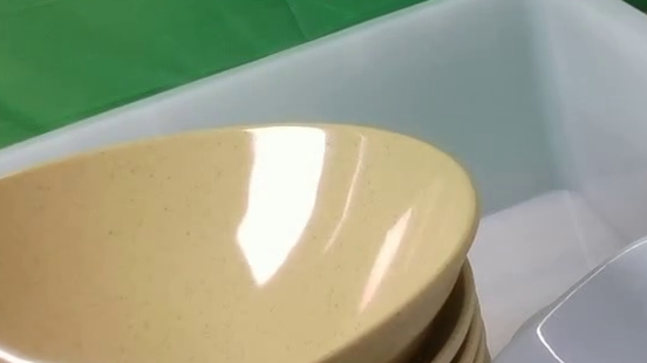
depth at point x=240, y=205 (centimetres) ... 42.0
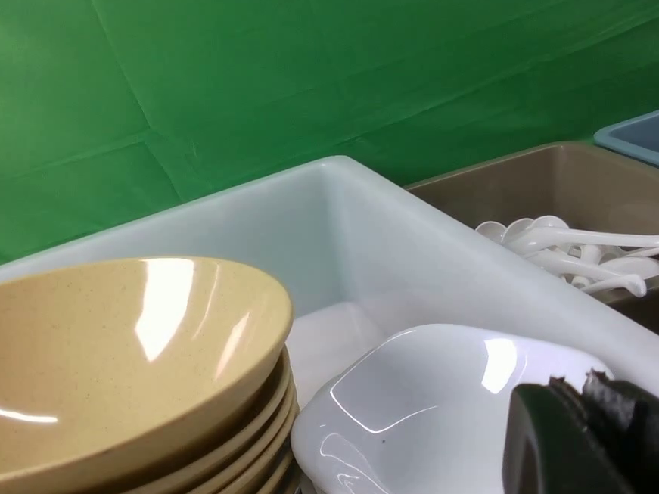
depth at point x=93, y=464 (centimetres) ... 23.0
